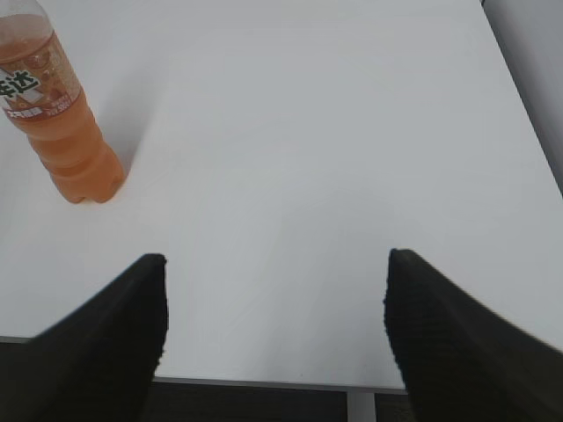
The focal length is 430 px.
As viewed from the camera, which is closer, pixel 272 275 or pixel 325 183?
pixel 272 275

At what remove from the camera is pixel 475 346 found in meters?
0.074

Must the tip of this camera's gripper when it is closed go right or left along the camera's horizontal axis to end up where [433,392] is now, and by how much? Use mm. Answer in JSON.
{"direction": "right", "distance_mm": 33}

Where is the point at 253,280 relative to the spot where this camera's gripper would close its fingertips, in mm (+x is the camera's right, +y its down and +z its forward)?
(-25, 51, 262)

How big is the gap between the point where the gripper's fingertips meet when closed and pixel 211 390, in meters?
0.262

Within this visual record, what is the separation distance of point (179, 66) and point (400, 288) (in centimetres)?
52.2

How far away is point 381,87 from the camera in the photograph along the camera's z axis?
1.764 ft

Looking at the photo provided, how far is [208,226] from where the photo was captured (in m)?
0.418

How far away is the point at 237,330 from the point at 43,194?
24.9 cm

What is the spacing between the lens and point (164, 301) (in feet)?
0.380

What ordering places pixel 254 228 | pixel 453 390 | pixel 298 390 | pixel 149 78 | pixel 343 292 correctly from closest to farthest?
1. pixel 453 390
2. pixel 298 390
3. pixel 343 292
4. pixel 254 228
5. pixel 149 78

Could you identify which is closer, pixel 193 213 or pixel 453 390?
pixel 453 390

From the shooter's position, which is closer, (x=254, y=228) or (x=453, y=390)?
(x=453, y=390)

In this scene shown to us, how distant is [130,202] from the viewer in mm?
435

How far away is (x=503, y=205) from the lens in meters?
0.430

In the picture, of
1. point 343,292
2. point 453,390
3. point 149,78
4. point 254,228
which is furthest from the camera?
point 149,78

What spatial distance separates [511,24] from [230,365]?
581 millimetres

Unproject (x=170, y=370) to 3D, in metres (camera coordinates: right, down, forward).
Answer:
(-0.088, 0.137, 0.339)

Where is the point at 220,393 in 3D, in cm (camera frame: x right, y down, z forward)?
(-5.0, 15.6, 34.2)

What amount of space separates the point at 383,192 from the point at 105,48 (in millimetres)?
421

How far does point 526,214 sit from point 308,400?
0.893 ft

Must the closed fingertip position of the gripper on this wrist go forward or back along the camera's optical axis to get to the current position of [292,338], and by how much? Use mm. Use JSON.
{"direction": "forward", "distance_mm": 232}

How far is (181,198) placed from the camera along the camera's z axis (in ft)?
1.437

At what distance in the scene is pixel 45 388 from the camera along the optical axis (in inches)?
2.49

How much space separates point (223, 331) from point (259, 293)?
0.044 metres

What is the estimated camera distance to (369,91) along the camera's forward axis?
1.749 ft

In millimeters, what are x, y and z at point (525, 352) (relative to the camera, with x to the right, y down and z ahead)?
(40, 26, 73)
